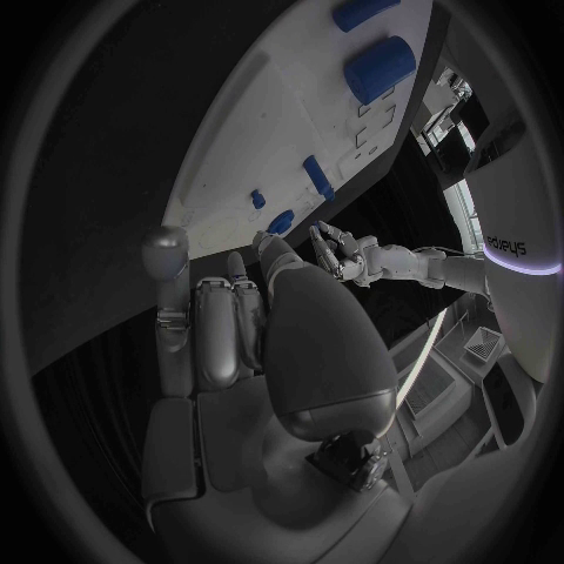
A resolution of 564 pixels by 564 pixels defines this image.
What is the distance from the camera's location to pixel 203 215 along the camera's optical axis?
0.162 metres

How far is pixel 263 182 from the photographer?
161mm

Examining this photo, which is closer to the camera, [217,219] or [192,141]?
[192,141]

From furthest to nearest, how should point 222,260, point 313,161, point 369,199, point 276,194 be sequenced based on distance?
point 369,199
point 222,260
point 276,194
point 313,161

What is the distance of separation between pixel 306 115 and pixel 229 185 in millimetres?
83

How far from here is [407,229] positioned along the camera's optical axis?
3.689 ft

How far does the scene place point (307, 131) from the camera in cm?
12.3

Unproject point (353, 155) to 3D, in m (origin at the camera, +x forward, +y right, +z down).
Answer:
(0.232, 0.134, -0.180)

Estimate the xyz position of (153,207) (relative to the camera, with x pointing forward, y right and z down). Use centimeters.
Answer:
(11.2, -11.4, -5.4)

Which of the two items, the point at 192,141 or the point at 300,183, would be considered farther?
the point at 300,183

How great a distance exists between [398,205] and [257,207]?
150.6 cm

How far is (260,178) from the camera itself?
14.8cm

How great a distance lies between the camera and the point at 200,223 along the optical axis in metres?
0.170

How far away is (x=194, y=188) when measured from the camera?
0.104 m

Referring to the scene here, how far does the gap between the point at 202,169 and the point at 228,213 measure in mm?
96

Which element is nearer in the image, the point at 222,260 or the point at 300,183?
the point at 300,183

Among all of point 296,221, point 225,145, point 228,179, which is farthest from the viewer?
point 296,221

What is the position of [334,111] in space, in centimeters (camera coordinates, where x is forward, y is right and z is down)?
(12.8, 6.1, -14.7)

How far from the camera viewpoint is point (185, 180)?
103 mm

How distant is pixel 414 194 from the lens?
1010 mm

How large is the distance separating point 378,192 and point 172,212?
151.5 centimetres

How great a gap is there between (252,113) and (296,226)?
0.414 metres

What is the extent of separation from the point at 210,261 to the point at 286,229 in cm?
16.7
